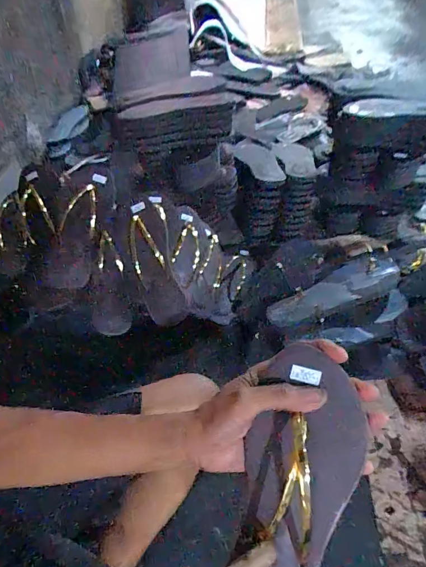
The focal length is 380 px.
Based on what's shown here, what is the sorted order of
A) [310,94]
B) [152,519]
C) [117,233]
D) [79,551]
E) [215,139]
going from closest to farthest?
[79,551]
[152,519]
[117,233]
[215,139]
[310,94]

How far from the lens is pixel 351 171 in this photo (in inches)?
36.85

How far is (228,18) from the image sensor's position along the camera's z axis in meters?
2.217

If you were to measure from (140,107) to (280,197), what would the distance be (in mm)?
382

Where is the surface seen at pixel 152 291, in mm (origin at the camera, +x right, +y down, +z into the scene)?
(-111, 17, 671)

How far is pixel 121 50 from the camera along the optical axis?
1.892 metres

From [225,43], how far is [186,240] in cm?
124.2

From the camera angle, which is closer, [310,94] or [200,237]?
[200,237]

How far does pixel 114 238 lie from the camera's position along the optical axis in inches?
26.84

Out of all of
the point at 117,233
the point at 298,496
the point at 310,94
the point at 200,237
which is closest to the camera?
the point at 298,496

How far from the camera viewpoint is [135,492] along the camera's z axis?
439 mm

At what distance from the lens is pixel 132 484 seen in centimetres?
44.1

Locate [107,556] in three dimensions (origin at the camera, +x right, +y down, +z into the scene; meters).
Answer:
(-0.126, 0.326, 0.394)

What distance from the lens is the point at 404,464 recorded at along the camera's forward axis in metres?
0.588

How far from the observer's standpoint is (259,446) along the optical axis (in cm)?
31.6

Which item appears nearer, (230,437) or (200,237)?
(230,437)

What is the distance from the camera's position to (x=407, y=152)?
88.8cm

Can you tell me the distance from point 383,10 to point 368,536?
2.715m

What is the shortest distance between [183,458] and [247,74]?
5.312 ft

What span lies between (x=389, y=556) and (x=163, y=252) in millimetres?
584

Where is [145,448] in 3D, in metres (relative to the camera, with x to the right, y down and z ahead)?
(-0.064, 0.157, 0.334)

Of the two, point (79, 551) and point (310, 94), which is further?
point (310, 94)

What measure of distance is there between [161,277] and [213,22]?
4.130 feet
